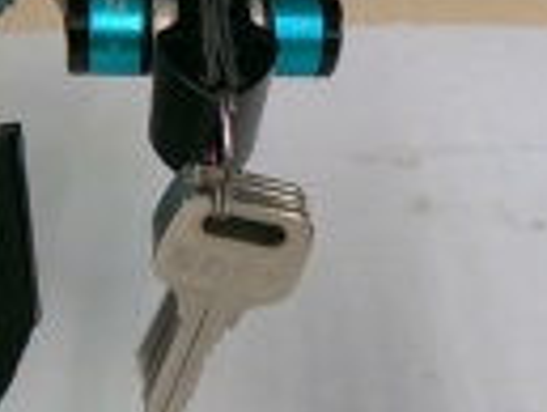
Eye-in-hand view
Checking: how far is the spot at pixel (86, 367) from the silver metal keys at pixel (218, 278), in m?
0.236 m
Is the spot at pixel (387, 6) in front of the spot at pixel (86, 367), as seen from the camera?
no
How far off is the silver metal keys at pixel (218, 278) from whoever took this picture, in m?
0.142 m
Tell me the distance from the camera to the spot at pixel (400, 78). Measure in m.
0.533 m
